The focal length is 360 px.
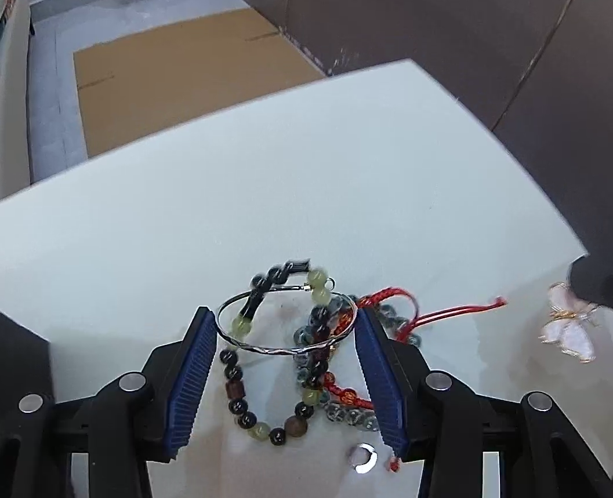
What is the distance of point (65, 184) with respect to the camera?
177mm

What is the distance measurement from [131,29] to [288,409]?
1.33 m

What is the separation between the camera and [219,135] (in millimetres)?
212

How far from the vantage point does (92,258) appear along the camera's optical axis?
0.530 ft

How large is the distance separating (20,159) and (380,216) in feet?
2.21

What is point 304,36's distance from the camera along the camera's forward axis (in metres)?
0.96

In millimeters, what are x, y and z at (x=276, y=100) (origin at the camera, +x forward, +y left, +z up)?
(234, 20, 103)

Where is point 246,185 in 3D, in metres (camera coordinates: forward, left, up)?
(0.197, 0.034, 0.036)

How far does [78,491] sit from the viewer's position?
0.355 ft

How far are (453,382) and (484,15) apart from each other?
2.204 feet

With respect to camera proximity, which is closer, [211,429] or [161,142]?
[211,429]

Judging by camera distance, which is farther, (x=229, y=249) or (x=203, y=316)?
(x=229, y=249)

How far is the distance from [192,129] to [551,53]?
575 millimetres

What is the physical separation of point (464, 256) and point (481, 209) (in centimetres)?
4.2

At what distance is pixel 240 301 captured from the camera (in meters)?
0.17

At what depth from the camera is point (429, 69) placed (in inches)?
26.08

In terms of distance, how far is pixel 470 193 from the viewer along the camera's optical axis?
222 millimetres

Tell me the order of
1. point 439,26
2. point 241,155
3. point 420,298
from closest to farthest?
point 420,298
point 241,155
point 439,26

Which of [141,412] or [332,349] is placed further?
[332,349]

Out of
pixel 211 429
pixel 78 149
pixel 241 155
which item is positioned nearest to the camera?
pixel 211 429

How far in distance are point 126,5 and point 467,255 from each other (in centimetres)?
154.6

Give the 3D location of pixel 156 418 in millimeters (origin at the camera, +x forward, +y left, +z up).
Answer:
(68, 33, -39)

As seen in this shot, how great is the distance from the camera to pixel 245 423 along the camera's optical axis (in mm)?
139
